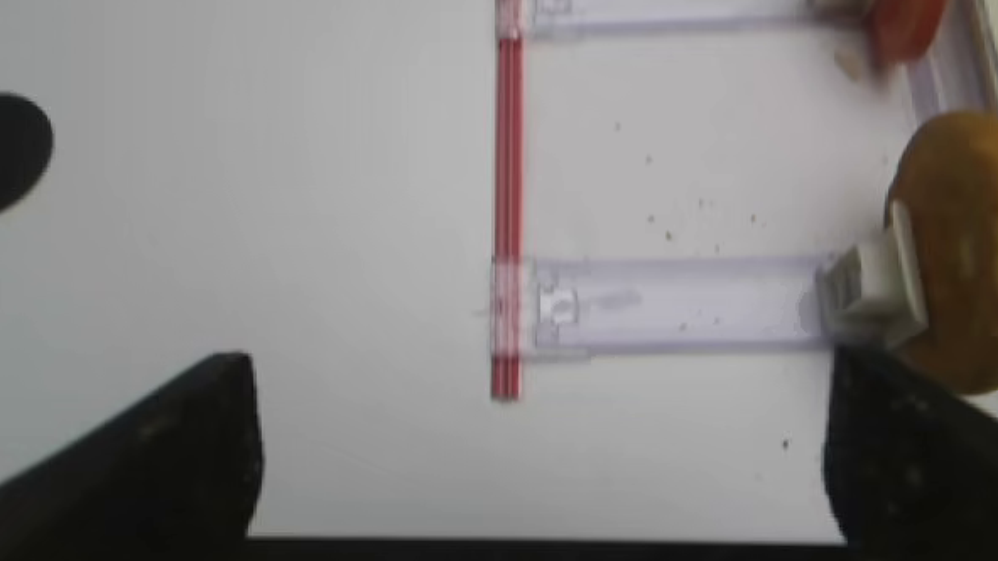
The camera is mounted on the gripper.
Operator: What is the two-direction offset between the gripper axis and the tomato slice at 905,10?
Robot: Correction is 13 centimeters right and 3 centimeters up.
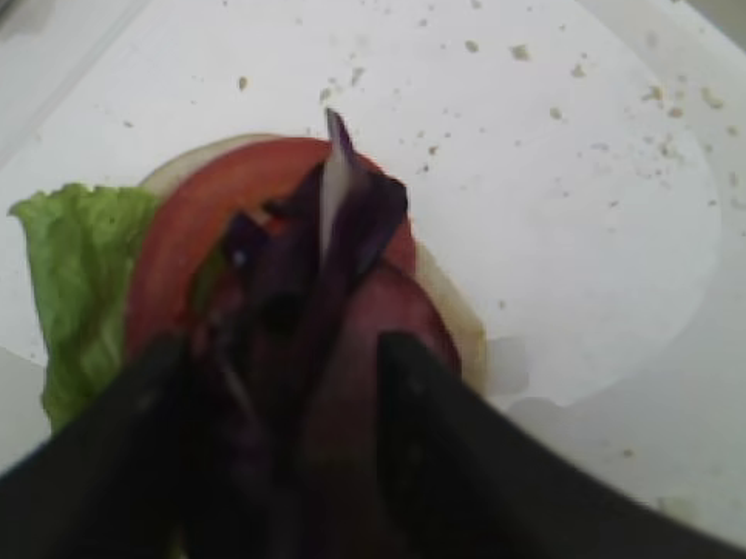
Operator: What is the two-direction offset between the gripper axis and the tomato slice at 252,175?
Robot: Correction is 1 centimeter left and 2 centimeters up.
